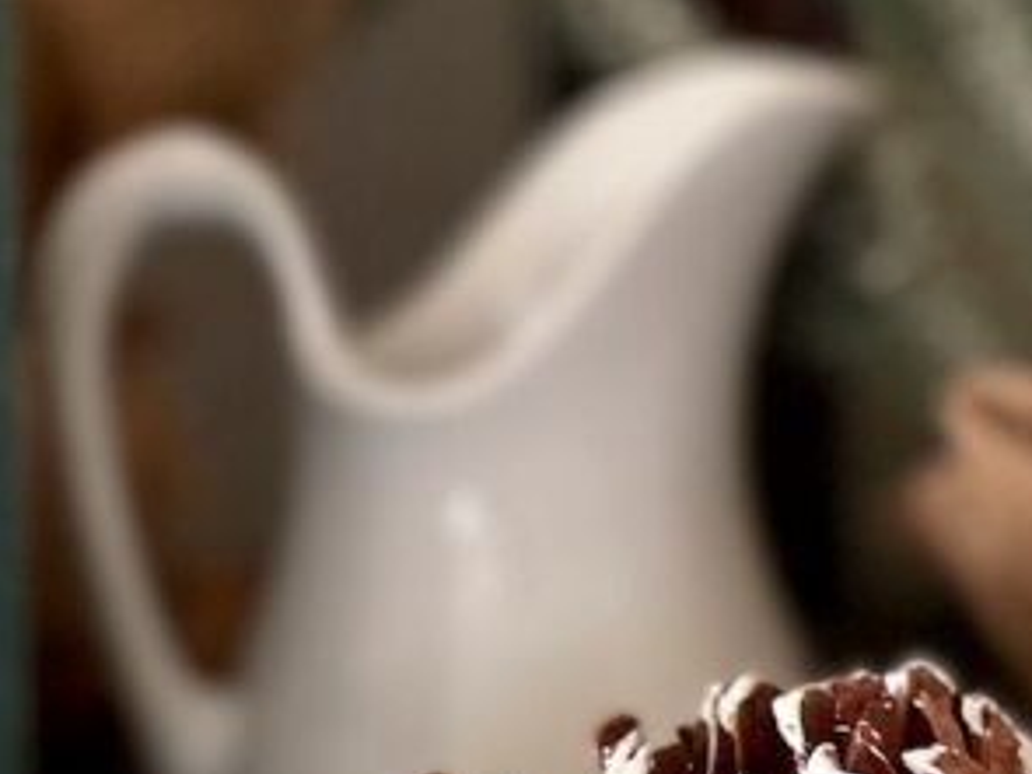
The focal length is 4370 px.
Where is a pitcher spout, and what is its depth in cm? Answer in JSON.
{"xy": [627, 229], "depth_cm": 61.3}
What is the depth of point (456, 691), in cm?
60.9
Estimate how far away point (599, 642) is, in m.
0.613
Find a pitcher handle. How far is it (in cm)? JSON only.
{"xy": [92, 418], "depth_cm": 63.7}
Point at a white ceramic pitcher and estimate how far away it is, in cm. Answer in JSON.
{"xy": [463, 464], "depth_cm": 61.1}
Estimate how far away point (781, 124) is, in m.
0.627
